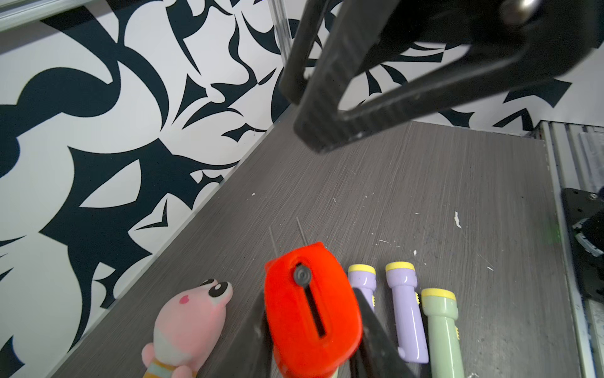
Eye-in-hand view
Who's farther from the camera here, the spot at pixel [198, 364] or the spot at pixel [160, 267]? -> The more distant is the spot at pixel [160, 267].
Which would the camera see as farther away: the spot at pixel [483, 203] or the spot at pixel [272, 269]? -> The spot at pixel [483, 203] is further away.
Check: the spot at pixel [368, 288] nearer than 25 inches to camera? -> yes
Depth reading at the spot at pixel [492, 84]? -> 2.4 inches from the camera.
How much distance separates the camera from the spot at pixel [395, 286]? -> Estimated at 13.2 inches.
Taking depth into account, what's the distance between the spot at pixel [483, 203] and the spot at pixel [272, 269]? -> Estimated: 20.1 inches.
